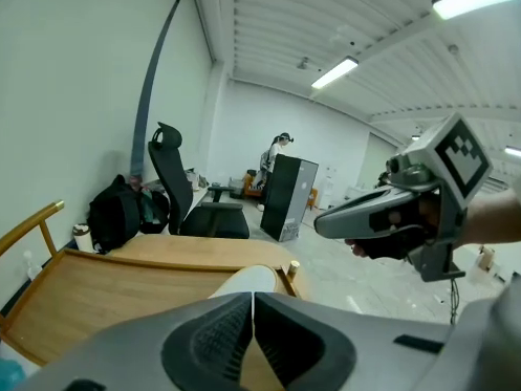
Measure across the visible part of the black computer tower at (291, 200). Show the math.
Real size ≈ 53.6 cm
Endpoints: (267, 193), (306, 205)
Size in the image = sqrt((306 - 267)^2 + (205 - 193)^2) = 41 px
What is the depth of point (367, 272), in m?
1.638
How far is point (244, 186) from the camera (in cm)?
355.7
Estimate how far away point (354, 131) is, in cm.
371.6
